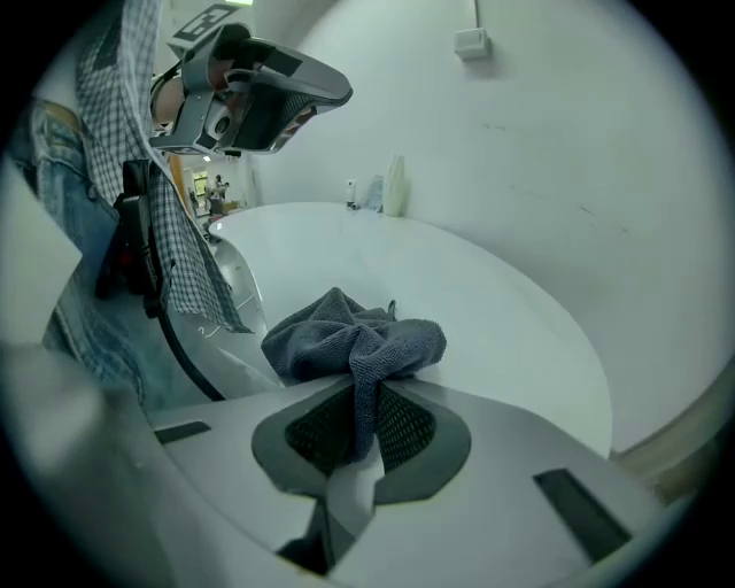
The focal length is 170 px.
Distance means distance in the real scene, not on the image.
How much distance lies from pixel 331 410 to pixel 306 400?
0.045 ft

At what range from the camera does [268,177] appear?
1.757m

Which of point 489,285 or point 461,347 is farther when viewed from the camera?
point 489,285

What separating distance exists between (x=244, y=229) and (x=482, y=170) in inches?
27.13

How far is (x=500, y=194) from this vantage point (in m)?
0.348

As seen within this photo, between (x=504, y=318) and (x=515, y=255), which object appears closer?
(x=504, y=318)

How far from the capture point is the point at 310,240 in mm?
361

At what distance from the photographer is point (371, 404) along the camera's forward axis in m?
0.094

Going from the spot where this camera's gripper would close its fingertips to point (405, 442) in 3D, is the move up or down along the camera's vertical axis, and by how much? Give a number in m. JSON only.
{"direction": "down", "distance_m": 0.019}

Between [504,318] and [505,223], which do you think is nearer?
[504,318]

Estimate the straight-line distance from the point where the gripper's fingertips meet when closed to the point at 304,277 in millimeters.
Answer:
176

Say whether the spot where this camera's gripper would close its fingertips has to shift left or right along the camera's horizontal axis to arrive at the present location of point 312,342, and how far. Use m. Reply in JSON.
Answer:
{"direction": "left", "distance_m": 0.029}

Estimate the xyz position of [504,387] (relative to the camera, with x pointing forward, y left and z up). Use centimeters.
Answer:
(12.0, -12.3, -8.6)

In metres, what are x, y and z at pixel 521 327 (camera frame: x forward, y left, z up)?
(0.180, -0.201, -0.047)

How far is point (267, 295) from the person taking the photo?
20.3cm

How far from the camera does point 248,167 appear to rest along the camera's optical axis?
2.378 m

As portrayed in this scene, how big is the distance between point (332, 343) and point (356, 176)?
32.67 inches

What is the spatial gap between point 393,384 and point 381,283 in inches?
6.48

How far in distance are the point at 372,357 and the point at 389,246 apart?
29.6cm

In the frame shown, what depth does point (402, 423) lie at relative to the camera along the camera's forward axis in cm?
7.2

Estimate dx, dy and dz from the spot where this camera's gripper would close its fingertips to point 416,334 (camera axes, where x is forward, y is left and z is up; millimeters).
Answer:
(2, -38, 25)

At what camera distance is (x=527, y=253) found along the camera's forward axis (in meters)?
0.345

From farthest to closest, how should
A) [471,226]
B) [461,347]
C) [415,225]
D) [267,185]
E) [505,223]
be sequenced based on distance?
[267,185] > [415,225] > [471,226] > [505,223] > [461,347]

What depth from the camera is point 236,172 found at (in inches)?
112.66

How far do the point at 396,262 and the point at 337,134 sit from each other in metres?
0.889

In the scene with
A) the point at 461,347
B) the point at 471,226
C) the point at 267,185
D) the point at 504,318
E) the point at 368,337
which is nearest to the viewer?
the point at 368,337

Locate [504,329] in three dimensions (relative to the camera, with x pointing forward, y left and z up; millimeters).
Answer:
(179, -168, -46)
